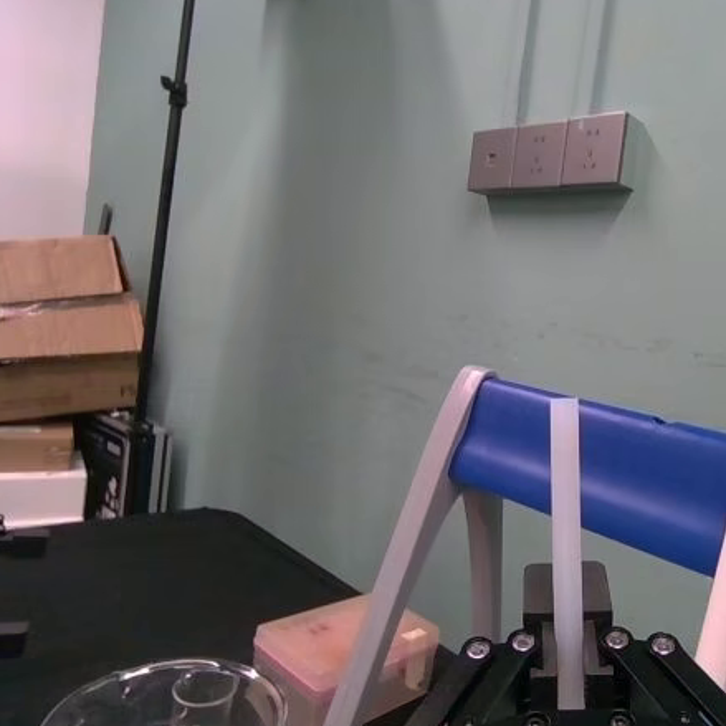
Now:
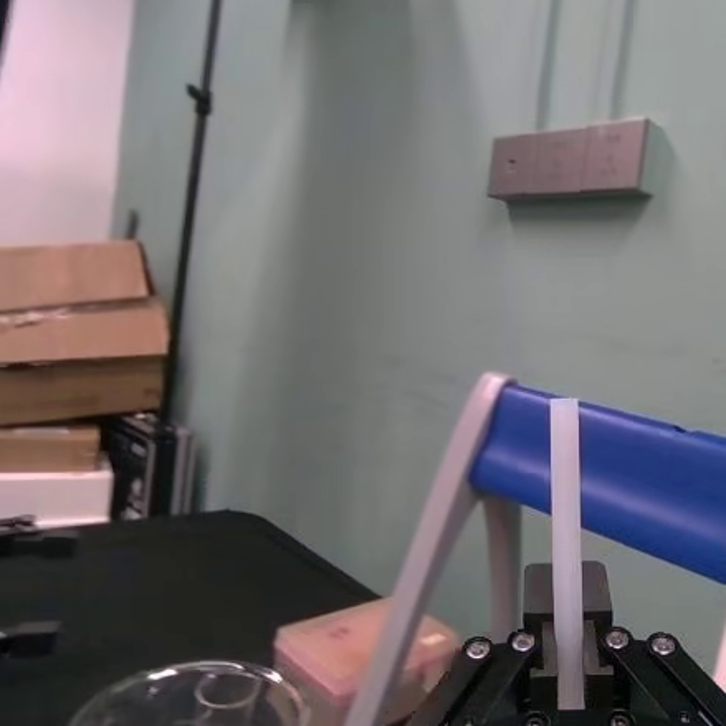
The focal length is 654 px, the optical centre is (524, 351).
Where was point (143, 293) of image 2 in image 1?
[117, 289]
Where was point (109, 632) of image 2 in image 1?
[83, 633]
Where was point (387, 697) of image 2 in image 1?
[368, 693]
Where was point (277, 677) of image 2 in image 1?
[254, 674]
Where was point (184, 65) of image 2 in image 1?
[158, 56]
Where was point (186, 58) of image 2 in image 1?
[160, 50]
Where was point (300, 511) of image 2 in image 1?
[279, 509]
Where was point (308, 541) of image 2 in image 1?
[288, 539]
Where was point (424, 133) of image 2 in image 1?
[403, 126]
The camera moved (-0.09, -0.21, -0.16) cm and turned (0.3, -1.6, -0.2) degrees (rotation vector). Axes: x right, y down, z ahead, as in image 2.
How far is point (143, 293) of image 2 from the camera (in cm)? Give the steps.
Same point in image 1: (117, 289)
Lens distortion: small
Without the rotation = (117, 289) rotated by (-0.3, 1.6, 0.2) degrees = (142, 292)
Parallax in x = 142 − 143 = -1 px, too small to triangulate
Depth by eye ≈ 173.4 cm
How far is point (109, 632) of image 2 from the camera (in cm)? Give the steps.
Same point in image 1: (83, 633)
Lens distortion: small
Without the rotation = (83, 633) rotated by (-0.3, 1.6, 0.2) degrees = (107, 630)
Parallax in x = 107 − 109 = -2 px, too small to triangulate
Depth by eye ≈ 54.4 cm
